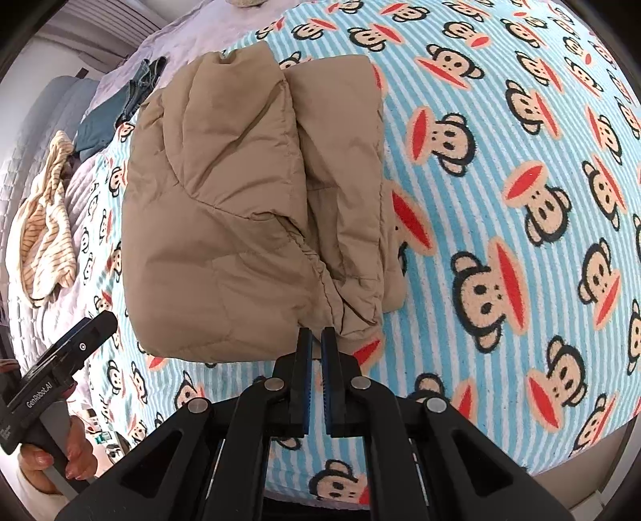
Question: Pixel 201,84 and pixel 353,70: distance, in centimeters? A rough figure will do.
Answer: 11

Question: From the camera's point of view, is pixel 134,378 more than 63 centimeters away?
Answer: no

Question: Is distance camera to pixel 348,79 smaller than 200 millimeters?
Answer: yes

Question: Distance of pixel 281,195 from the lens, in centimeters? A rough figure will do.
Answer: 14

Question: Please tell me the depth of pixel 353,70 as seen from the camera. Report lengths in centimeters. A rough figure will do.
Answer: 13

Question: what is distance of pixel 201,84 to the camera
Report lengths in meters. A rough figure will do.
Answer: 0.13

